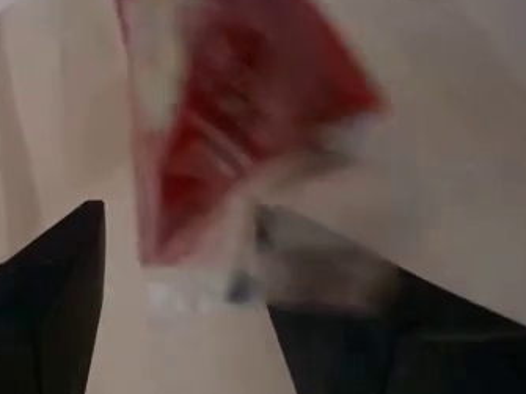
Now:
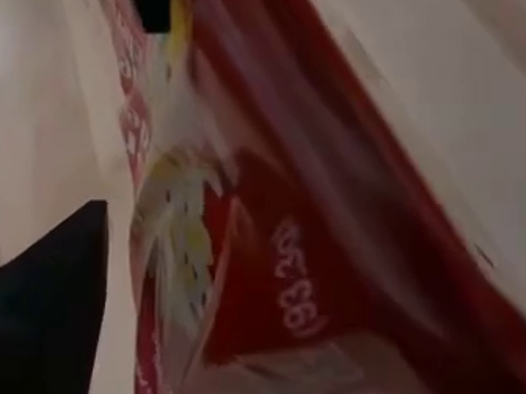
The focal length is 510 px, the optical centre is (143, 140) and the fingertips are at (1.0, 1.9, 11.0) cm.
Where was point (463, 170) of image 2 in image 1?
[522, 59]
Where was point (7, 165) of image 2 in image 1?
[35, 89]
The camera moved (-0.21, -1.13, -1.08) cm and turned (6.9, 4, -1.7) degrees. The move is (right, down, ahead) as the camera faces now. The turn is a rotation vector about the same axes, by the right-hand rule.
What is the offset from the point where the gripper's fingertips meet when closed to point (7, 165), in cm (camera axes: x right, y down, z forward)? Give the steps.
In image 1: (35, 89)
Lens distortion: small
With the camera's turn undone = (35, 89) rotated by (-6.9, -4, 1.7) degrees = (-2, 147)
Shift in y = 147 − 165 = -18 px
Pixels from centre = 147 − 140 = 7 px
Depth = (focal length × move down − pixels from centre × move ahead) ÷ shift = (510 × (-1.13) − 7 × (-1.08)) ÷ (-18) = (-576.3 − (-7.56)) ÷ (-18) = -568.74 ÷ (-18) = 31.6 cm
Right of the camera = (x − centre x) × depth ÷ focal length = (7 − 143) × 31.6 ÷ 510 = -8.4 cm
Down from the camera = (y − centre y) × depth ÷ focal length = (165 − 140) × 31.6 ÷ 510 = 1.5 cm
From the fingertips = (right, down, depth) − fingertips = (-8.4, 1.5, 31.6) − (1.0, 1.9, 11.0) = (-9.4, -0.4, 20.6) cm
Would the fingertips close on that exact spot? no
